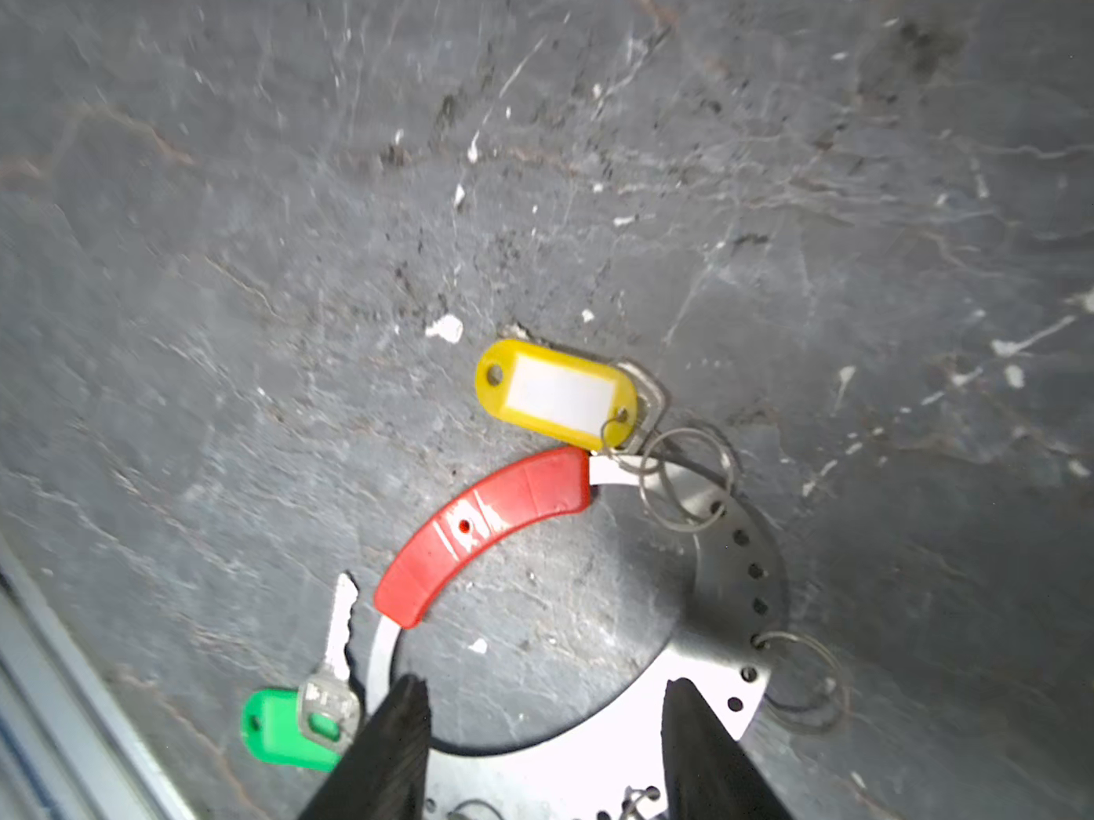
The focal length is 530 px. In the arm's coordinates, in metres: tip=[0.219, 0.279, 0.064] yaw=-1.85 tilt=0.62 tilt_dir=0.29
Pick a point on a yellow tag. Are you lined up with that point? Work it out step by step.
Yellow tag: at (556, 393)
Spot straight below the gripper: (610, 603)
Offset right in the picture ≈ -0.014 m
Offset up in the picture ≈ 0.054 m
Picture right, in the arm's axes = (cos(yaw), sin(yaw)) = (cos(-1.85), sin(-1.85)) = (-0.276, -0.961)
Picture up, in the arm's axes = (-sin(yaw), cos(yaw)) = (0.961, -0.276)
Move = offset right × picture right + offset up × picture up = -0.014 × (-0.276, -0.961) + 0.054 × (0.961, -0.276) = (0.056, -0.001) m
Target = tip + move = (0.219, 0.279) + (0.056, -0.001) = (0.275, 0.278) m
Length of the move = √(0.056² + (-0.001)²) = 0.056 m
Lined up (within 0.02 m)? 0.056 ≥ 0.02, so no
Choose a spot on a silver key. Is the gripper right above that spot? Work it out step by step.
Silver key: at (334, 662)
Spot straight below the gripper: (610, 603)
Offset right in the picture ≈ -0.094 m
Offset up in the picture ≈ -0.028 m
Picture right, in the arm's axes = (cos(yaw), sin(yaw)) = (cos(-1.85), sin(-1.85)) = (-0.276, -0.961)
Picture up, in the arm's axes = (-sin(yaw), cos(yaw)) = (0.961, -0.276)
Move = offset right × picture right + offset up × picture up = -0.094 × (-0.276, -0.961) + (-0.028) × (0.961, -0.276) = (-0.001, 0.098) m
Target = tip + move = (0.219, 0.279) + (-0.001, 0.098) = (0.218, 0.377) m
Length of the move = √((-0.001)² + 0.098²) = 0.098 m
Lined up (within 0.02 m)? 0.098 ≥ 0.02, so no
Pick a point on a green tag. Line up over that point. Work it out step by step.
Green tag: at (281, 730)
Spot straight below the gripper: (610, 603)
Offset right in the picture ≈ -0.114 m
Offset up in the picture ≈ -0.051 m
Picture right, in the arm's axes = (cos(yaw), sin(yaw)) = (cos(-1.85), sin(-1.85)) = (-0.276, -0.961)
Picture up, in the arm's axes = (-sin(yaw), cos(yaw)) = (0.961, -0.276)
Move = offset right × picture right + offset up × picture up = -0.114 × (-0.276, -0.961) + (-0.051) × (0.961, -0.276) = (-0.018, 0.124) m
Target = tip + move = (0.219, 0.279) + (-0.018, 0.124) = (0.201, 0.403) m
Length of the move = √((-0.018)² + 0.124²) = 0.125 m
Already lined up (within 0.02 m)? 0.125 ≥ 0.02, so no
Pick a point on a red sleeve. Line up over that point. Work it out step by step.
Red sleeve: at (485, 526)
Spot straight below the gripper: (610, 603)
Offset right in the picture ≈ -0.036 m
Offset up in the picture ≈ 0.019 m
Picture right, in the arm's axes = (cos(yaw), sin(yaw)) = (cos(-1.85), sin(-1.85)) = (-0.276, -0.961)
Picture up, in the arm's axes = (-sin(yaw), cos(yaw)) = (0.961, -0.276)
Move = offset right × picture right + offset up × picture up = -0.036 × (-0.276, -0.961) + 0.019 × (0.961, -0.276) = (0.028, 0.029) m
Target = tip + move = (0.219, 0.279) + (0.028, 0.029) = (0.247, 0.308) m
Length of the move = √(0.028² + 0.029²) = 0.040 m
Already lined up (within 0.02 m)? 0.040 ≥ 0.02, so no
